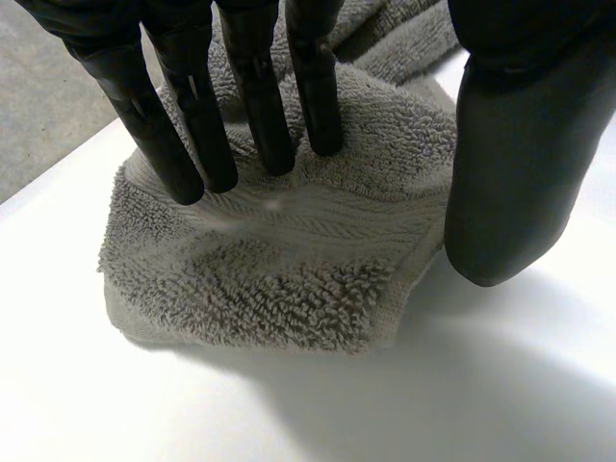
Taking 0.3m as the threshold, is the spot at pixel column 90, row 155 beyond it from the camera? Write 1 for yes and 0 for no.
1
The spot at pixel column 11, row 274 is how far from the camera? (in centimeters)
32.9cm.
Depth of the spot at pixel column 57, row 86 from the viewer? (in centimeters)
59.3cm.
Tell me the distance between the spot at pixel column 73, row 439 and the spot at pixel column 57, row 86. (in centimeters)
59.1cm.
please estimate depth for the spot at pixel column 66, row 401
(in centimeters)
21.5cm.
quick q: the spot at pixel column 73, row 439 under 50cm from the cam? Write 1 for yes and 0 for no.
1
